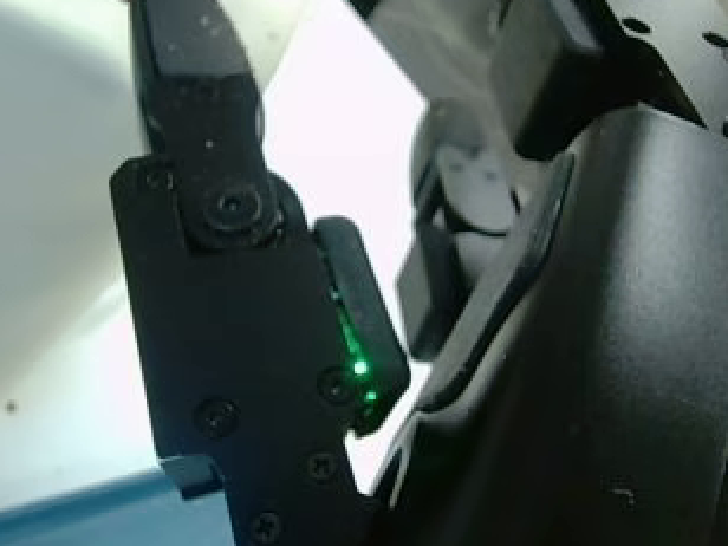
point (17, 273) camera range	0.16 m
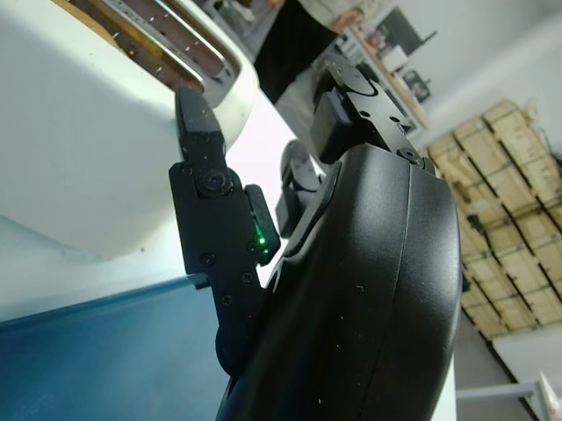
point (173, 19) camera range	0.17 m
